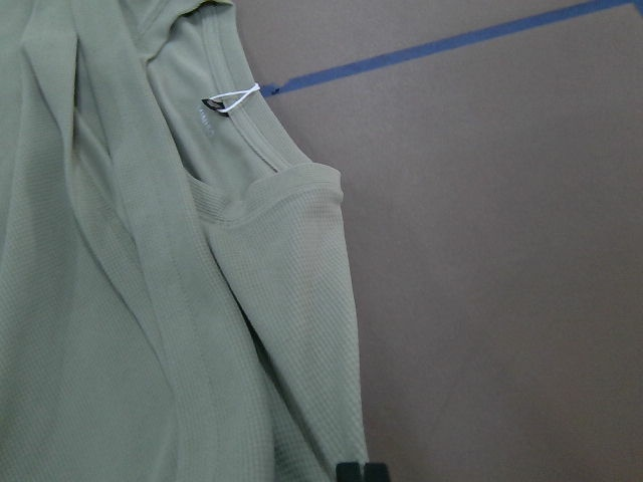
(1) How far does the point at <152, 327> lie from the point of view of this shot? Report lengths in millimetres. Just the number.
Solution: 253
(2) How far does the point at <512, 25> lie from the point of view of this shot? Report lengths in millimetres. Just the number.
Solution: 328
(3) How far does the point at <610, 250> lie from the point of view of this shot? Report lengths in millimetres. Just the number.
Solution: 268
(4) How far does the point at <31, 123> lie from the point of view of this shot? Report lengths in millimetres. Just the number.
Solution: 301
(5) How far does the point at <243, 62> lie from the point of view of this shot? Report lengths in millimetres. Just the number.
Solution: 322
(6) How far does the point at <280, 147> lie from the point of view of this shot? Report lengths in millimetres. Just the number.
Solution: 292
